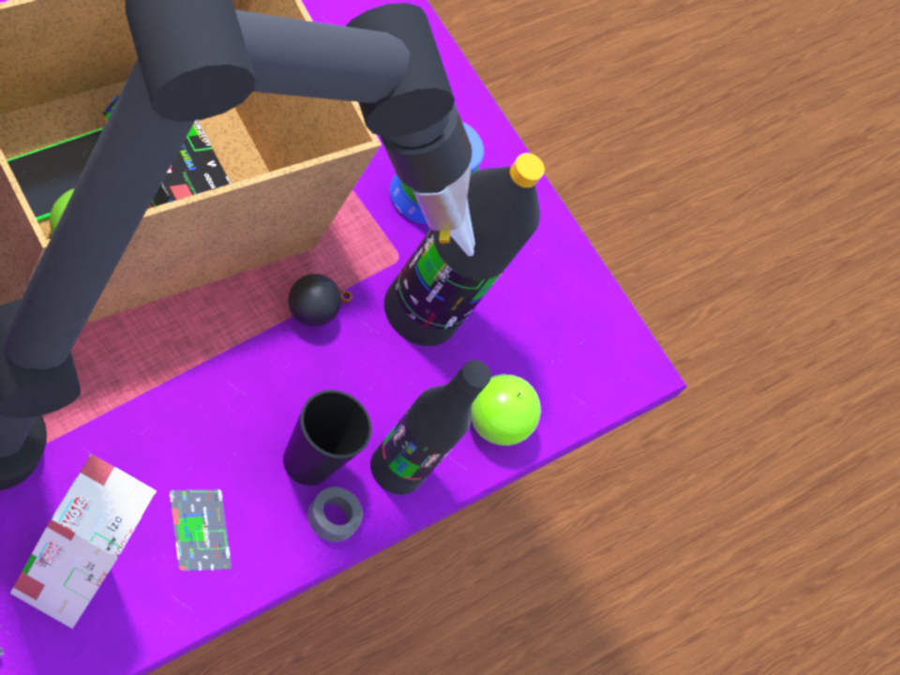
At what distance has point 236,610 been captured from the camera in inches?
89.85

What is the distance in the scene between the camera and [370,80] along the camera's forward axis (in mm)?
1855

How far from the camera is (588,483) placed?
335.9cm

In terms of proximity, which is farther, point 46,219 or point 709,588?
point 709,588

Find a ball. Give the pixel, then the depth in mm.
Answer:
(314, 300), 2416 mm

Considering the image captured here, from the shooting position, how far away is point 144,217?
2.192 m

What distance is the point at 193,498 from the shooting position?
2.320 m

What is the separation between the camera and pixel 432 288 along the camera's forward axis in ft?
7.903

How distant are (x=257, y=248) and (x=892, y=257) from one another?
1637 mm

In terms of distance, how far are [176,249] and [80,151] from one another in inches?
8.31

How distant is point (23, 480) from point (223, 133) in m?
0.486

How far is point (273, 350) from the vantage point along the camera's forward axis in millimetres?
2432

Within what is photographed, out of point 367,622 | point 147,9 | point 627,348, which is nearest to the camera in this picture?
point 147,9

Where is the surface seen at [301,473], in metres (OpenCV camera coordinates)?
(-0.152, 0.139, 2.349)

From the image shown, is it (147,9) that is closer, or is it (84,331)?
(147,9)

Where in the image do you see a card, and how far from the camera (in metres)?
[200,530], 2.307 metres

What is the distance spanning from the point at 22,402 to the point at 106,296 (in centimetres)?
26.4

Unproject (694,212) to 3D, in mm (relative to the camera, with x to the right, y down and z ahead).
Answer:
(388, -199, 3662)

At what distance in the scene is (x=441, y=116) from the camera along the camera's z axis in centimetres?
195.0
